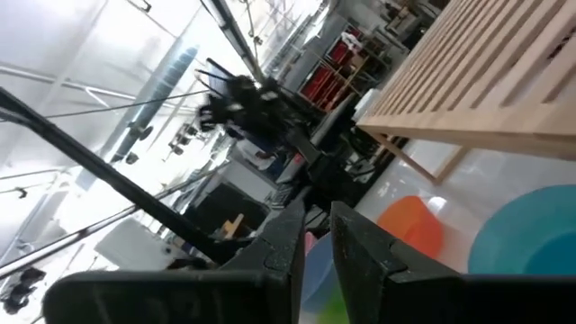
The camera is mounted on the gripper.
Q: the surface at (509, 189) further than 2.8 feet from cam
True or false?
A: false
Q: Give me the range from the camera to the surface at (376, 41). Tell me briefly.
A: Approximately 14.5 feet.
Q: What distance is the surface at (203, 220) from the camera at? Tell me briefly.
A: 12.2 feet.
